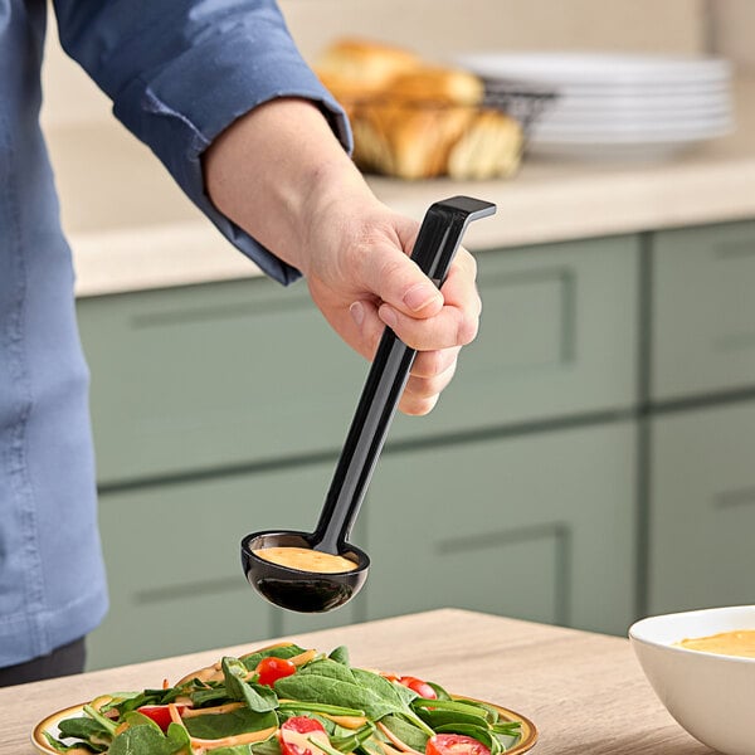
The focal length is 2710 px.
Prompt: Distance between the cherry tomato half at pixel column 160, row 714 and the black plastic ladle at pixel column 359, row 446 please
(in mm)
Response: Estimated: 186 mm.

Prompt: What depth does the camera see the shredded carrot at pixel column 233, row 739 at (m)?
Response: I'd estimate 1.316 m.

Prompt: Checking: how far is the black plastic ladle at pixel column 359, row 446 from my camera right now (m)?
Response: It's 1.439 m away.

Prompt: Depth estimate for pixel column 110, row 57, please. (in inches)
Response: 65.4 in.

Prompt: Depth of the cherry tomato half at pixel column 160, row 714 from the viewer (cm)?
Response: Close to 135.1 cm.

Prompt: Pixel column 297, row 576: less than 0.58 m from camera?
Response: no

